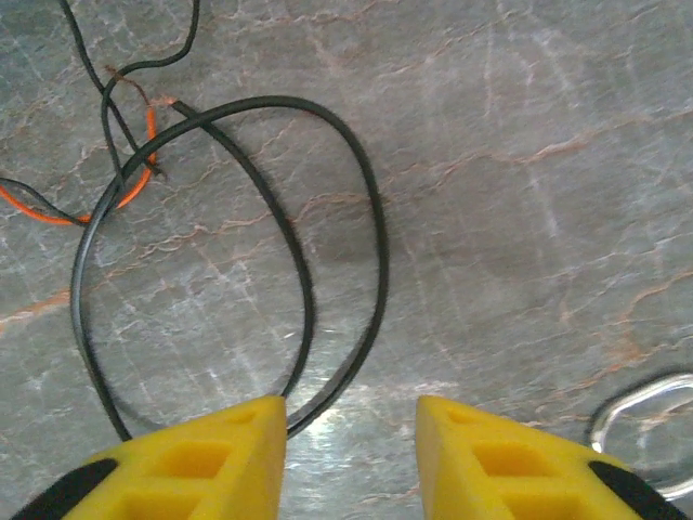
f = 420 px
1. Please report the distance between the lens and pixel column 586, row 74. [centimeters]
12
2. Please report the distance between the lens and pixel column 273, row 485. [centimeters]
8
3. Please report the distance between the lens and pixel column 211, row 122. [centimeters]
13
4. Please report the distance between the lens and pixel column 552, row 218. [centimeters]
13
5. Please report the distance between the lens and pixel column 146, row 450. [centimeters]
7
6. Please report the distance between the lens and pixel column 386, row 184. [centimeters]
13
